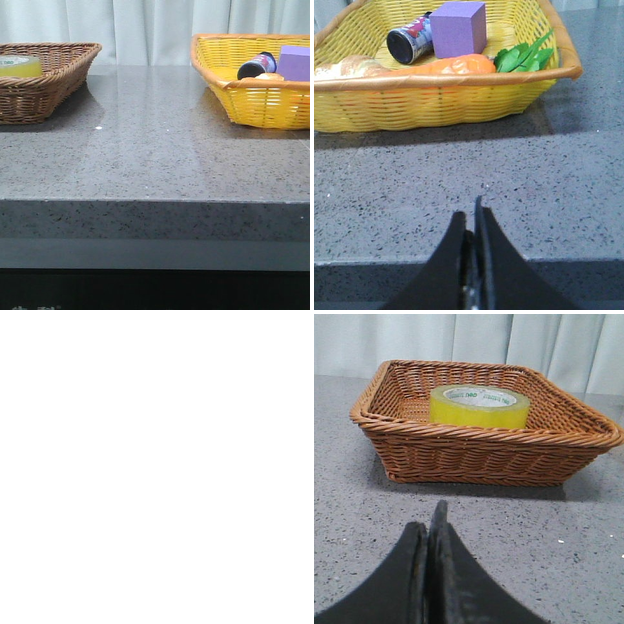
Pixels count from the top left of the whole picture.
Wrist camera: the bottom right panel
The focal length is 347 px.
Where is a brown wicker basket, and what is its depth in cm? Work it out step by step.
Pixel: (417, 449)
Edge pixels: (351, 420), (619, 427)
Size in pixels = √((619 − 351)² + (427 − 420)²) = 268 px
True size ≈ 23.2 cm
Distance from the camera = focal length × true size / size in pixels = 347 × 23.2 / 268 = 30.0 cm
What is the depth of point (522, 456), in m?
0.29
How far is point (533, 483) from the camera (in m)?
0.33
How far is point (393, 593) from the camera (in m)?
0.07
